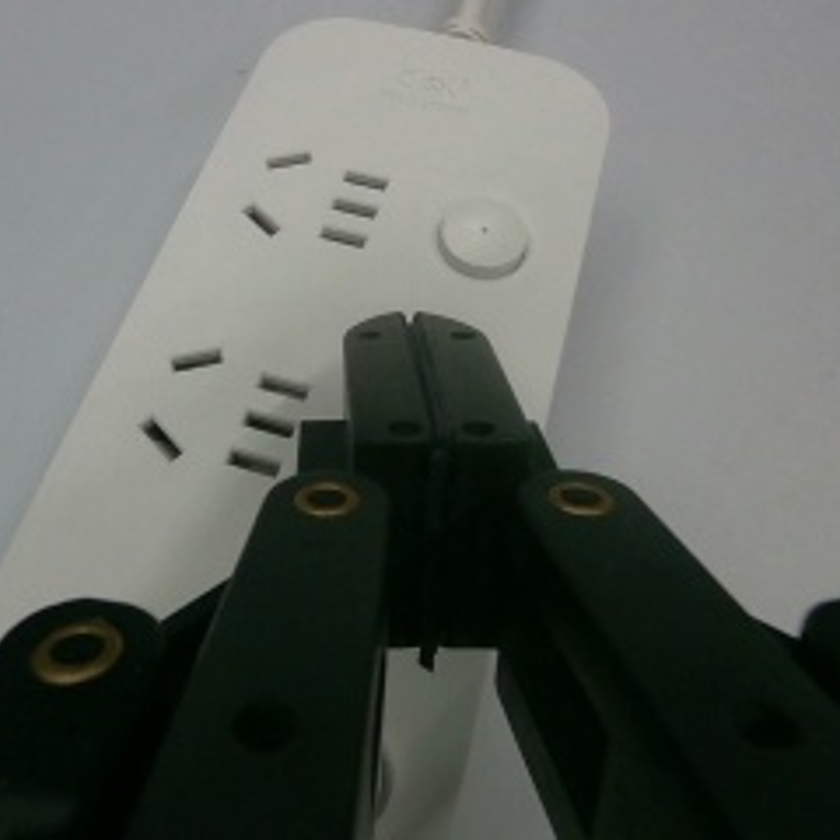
distance from camera to the power strip located at 316,316 in m?
0.124m
